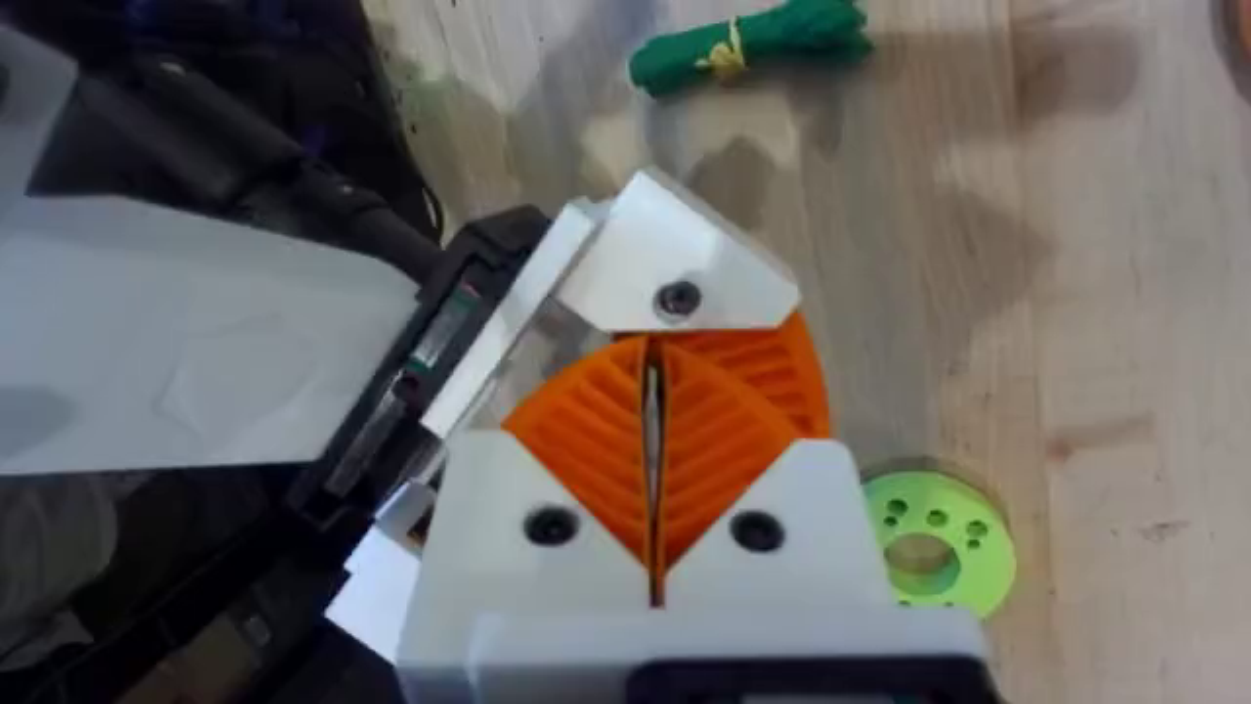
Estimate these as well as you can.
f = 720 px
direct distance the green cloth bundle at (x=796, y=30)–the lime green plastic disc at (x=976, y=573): 272 millimeters
